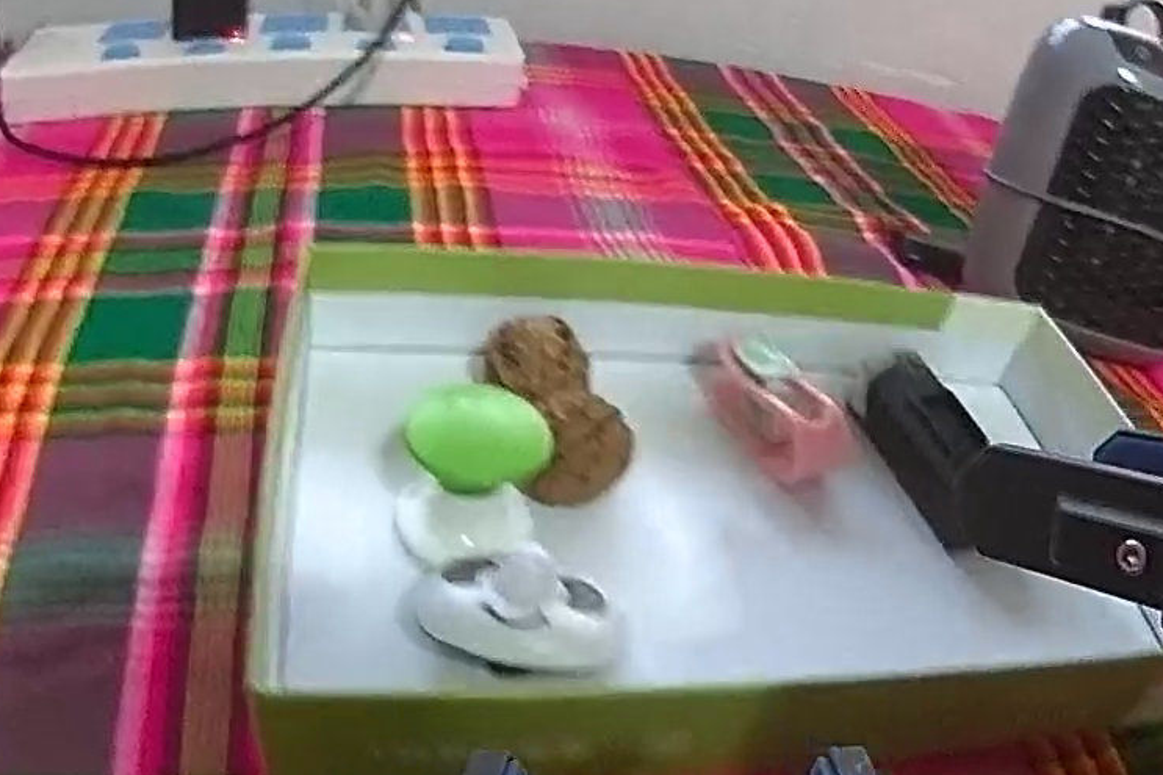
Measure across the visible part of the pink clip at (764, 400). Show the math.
True size ≈ 5.0 cm
Endpoints: (708, 344), (832, 468)
Size in the image = √((832 - 708)² + (468 - 344)²) = 175 px
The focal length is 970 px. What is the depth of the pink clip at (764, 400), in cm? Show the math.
Depth = focal length · true size / size in the image = 970 · 5.0 / 175 = 27.7 cm
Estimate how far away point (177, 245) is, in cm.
29.1
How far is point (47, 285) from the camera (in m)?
0.261
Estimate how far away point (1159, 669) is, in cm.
20.7
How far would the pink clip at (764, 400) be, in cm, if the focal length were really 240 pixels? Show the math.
Depth = focal length · true size / size in the image = 240 · 5.0 / 175 = 6.9 cm
